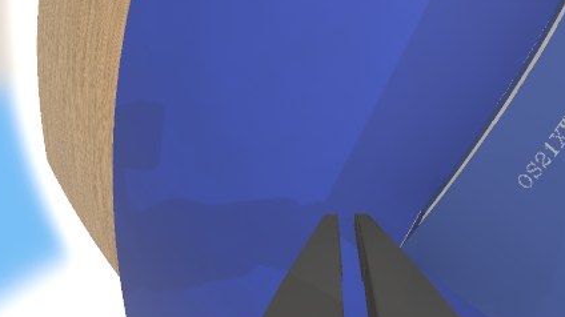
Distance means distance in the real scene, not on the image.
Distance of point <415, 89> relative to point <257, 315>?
~21.2 centimetres
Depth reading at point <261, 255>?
Somewhere near 20.7 centimetres.
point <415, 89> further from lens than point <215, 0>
no
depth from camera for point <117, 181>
It's roughly 32.2 centimetres from the lens.
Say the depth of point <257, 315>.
Somewhere near 24.2 centimetres.
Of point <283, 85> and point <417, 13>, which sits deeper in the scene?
It's point <283, 85>.
